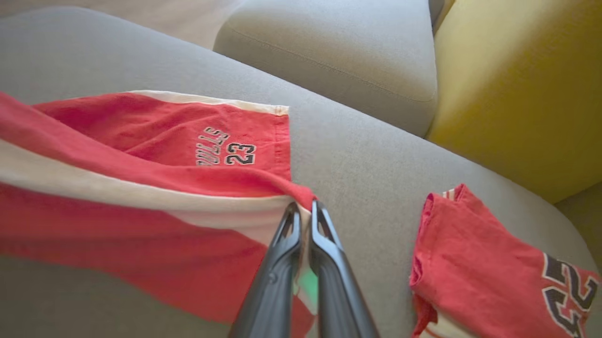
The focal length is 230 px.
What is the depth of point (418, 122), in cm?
57.8
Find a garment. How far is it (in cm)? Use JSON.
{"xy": [149, 190], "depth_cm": 11.6}
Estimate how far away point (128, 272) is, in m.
0.190
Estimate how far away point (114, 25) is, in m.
0.425
